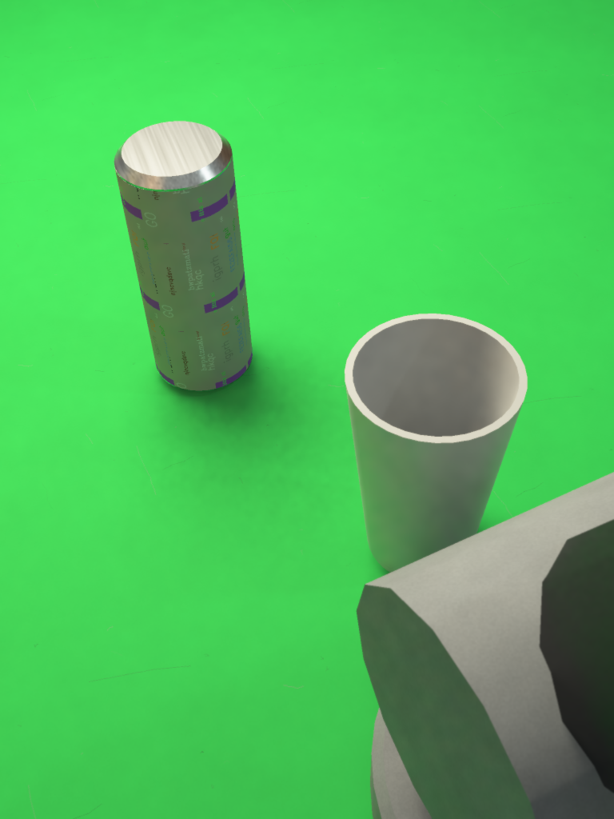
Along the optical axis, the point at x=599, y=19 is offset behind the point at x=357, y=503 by 13 inches.
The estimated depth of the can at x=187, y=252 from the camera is 17 inches.
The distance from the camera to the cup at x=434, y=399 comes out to 16 inches.
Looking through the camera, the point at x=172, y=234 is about 17 inches away.
